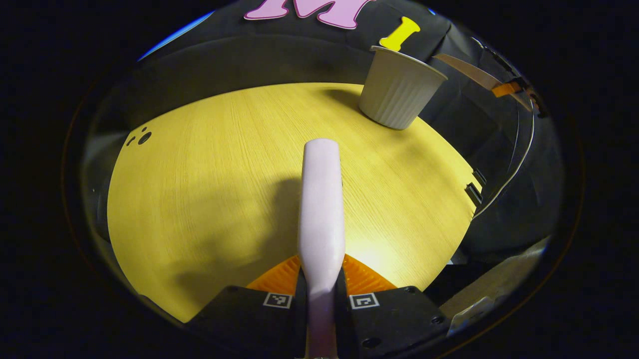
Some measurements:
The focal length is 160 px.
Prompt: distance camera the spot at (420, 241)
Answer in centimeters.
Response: 20.6

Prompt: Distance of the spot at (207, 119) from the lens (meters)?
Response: 0.267

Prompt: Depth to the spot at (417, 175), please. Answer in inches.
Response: 11.4

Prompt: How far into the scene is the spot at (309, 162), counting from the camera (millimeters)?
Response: 137

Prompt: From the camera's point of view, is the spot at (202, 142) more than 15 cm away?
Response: Yes

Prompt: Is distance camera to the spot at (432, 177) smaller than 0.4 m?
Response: Yes

